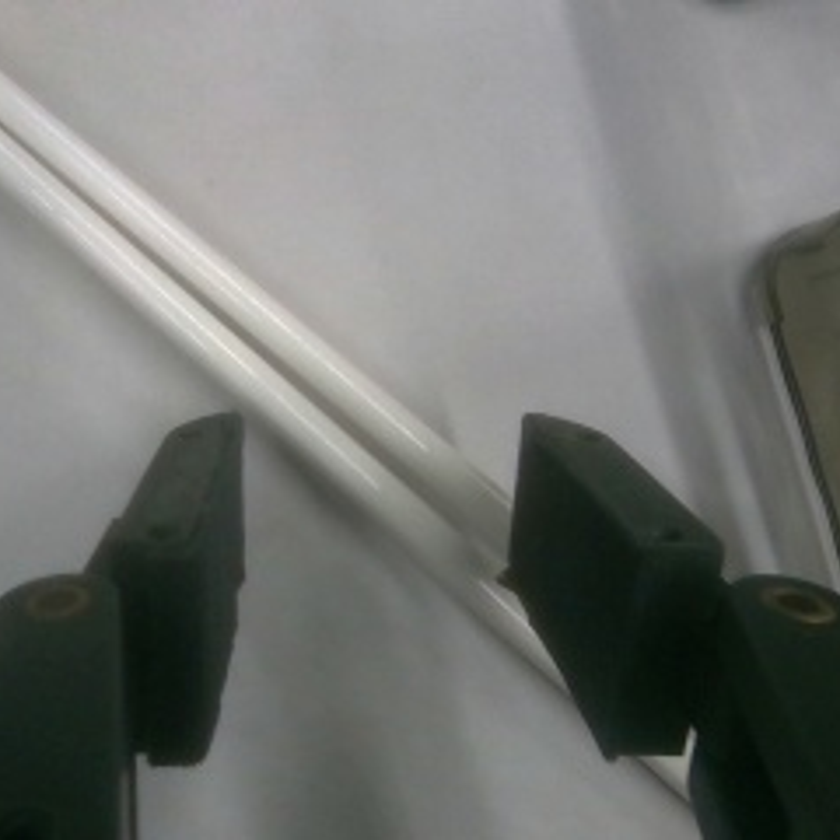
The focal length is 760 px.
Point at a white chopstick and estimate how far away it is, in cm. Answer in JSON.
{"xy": [453, 484], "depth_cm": 12.0}
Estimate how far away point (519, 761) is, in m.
0.119
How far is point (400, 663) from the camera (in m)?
0.117
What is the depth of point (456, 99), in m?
0.125
